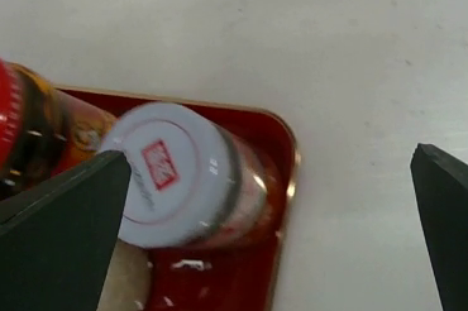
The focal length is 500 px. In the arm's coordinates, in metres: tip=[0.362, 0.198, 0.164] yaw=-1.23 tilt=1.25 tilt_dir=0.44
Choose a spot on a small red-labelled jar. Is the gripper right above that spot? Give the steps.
Small red-labelled jar: pixel (182, 172)
Spot straight below the gripper: (356, 215)
Offset right in the picture ≈ -0.053 m
Offset up in the picture ≈ 0.008 m
Picture right, in the arm's axes = (cos(yaw), sin(yaw)) = (cos(-1.23), sin(-1.23)) = (0.334, -0.942)
Picture up, in the arm's axes = (-sin(yaw), cos(yaw)) = (0.942, 0.334)
Move = offset right × picture right + offset up × picture up = -0.053 × (0.334, -0.942) + 0.008 × (0.942, 0.334) = (-0.010, 0.053) m
Goal = tip + move = (0.362, 0.198) + (-0.010, 0.053) = (0.352, 0.251) m
Length of the move = √((-0.010)² + 0.053²) = 0.054 m
Lined up (within 0.02 m)? 0.054 ≥ 0.02, so no
